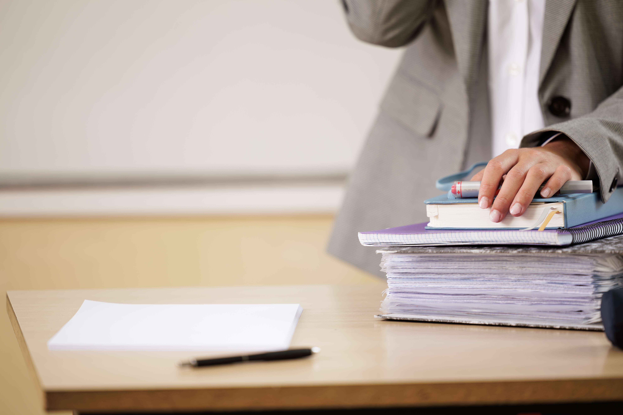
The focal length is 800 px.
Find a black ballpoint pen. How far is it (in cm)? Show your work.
Position in the image: (253, 357)
Opposite edges: (177, 364), (319, 350)
Size in the image = √((319 - 177)² + (364 - 350)²) = 143 px
Physical size ≈ 12.8 cm
Depth = focal length × physical size / size in the image = 800 × 12.8 / 143 = 71.6 cm
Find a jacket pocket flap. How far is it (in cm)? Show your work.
Position in the image: (412, 105)
Opposite edges: (390, 84), (435, 127)
Size in the image = √((435 - 390)² + (127 - 84)²) = 62 px
Physical size ≈ 10.7 cm
Depth = focal length × physical size / size in the image = 800 × 10.7 / 62 = 138.1 cm
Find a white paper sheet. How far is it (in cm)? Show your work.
Position in the image: (178, 328)
Opposite edges: (47, 343), (296, 324)
Size in the image = √((296 - 47)² + (343 - 324)²) = 250 px
Physical size ≈ 25.0 cm
Depth = focal length × physical size / size in the image = 800 × 25.0 / 250 = 80.0 cm
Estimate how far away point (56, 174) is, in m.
1.847
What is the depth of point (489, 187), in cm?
82.0
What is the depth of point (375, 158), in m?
1.442
